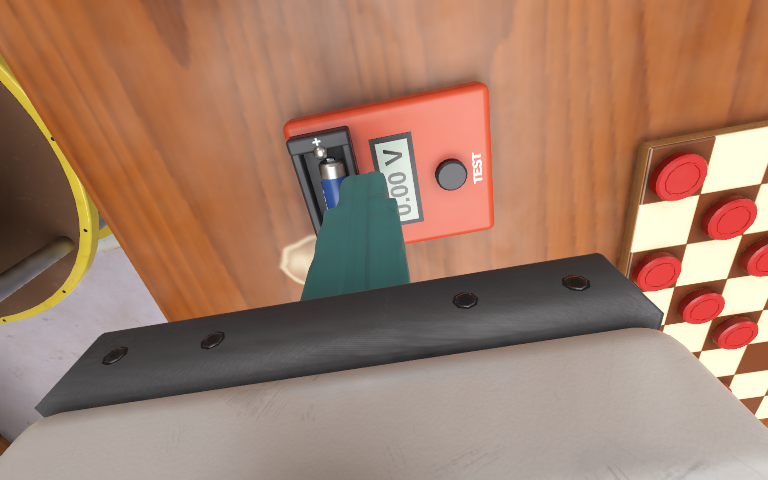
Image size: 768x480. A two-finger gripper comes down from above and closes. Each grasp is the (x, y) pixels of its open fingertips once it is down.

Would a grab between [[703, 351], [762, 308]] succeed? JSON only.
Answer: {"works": true}

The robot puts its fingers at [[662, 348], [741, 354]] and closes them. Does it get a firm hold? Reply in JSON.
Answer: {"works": false, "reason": "misses"}

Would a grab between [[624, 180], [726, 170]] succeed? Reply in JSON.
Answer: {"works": true}

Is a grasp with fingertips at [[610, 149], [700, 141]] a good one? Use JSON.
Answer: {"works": false, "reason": "slips"}

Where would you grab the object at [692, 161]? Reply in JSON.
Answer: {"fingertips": [[647, 213], [705, 135]]}

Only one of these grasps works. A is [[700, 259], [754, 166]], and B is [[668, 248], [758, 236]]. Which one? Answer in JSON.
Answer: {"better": "A", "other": "slips"}

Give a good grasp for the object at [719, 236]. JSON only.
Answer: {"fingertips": [[694, 248], [756, 180]]}

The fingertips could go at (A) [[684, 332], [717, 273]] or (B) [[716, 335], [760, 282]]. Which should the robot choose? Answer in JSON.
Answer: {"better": "A", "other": "misses"}

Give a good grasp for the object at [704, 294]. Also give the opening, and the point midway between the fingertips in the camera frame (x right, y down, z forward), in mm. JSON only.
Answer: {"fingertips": [[669, 327], [729, 280]], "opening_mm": 52, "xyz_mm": [237, 49, 274]}

